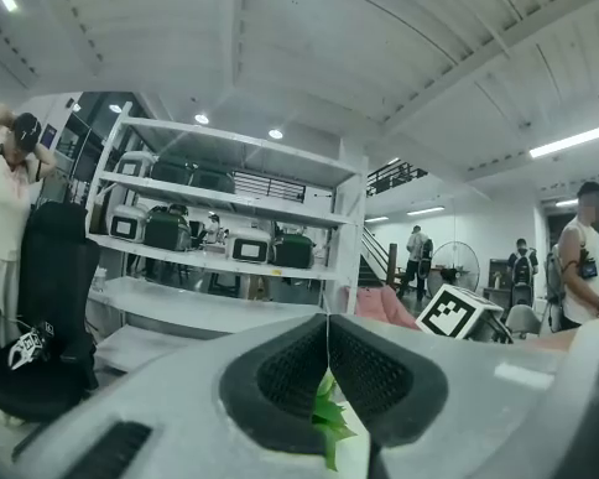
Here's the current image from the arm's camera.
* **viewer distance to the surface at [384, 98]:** 1627 mm
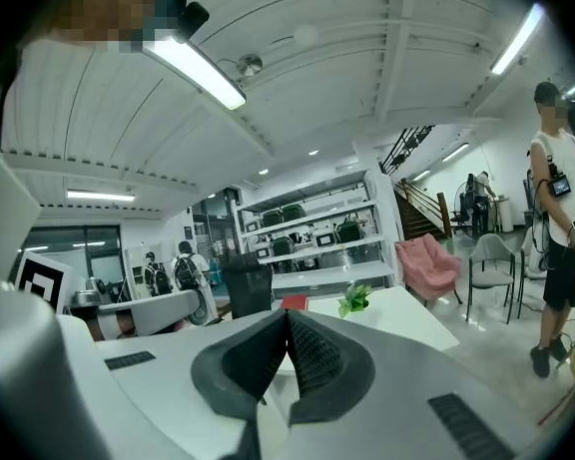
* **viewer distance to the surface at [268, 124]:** 1961 mm
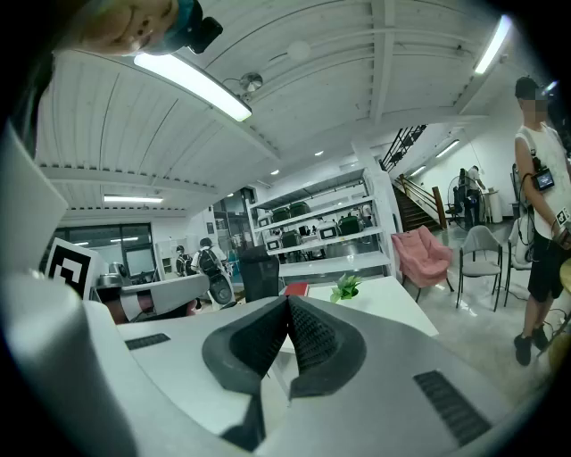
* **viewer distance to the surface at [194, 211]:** 3943 mm
